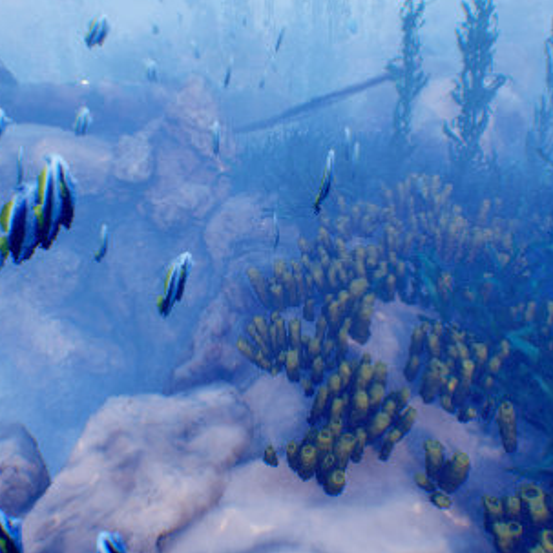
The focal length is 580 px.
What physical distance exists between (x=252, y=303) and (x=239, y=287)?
49 cm

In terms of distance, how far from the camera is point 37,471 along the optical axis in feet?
21.4

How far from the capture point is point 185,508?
5.67m

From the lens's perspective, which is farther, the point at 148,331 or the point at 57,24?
the point at 57,24

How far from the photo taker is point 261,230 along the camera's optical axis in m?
11.8

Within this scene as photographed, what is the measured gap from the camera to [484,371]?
6.48 m

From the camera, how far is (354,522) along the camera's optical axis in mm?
5623

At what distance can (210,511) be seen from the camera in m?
5.72

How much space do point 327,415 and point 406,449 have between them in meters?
0.93

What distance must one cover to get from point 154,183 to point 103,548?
35.4 ft

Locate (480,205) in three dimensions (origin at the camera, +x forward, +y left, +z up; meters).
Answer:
(9.48, -3.31, 1.20)

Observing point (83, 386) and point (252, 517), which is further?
point (83, 386)

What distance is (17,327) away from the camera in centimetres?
1446

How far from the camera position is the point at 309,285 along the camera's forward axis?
27.6 feet

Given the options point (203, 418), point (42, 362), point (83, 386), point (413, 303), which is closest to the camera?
point (203, 418)

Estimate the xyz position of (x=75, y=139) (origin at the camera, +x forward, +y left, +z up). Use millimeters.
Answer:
(13713, 4853, 3354)

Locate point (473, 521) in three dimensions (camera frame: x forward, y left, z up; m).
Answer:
(5.74, -1.83, -2.24)

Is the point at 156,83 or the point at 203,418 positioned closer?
the point at 203,418

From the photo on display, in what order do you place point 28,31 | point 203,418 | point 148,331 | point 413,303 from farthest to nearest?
point 28,31, point 148,331, point 413,303, point 203,418

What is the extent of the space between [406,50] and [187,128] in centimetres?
538

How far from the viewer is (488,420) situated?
6.57 metres

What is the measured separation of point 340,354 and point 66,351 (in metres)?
9.32

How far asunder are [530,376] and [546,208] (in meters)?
5.23
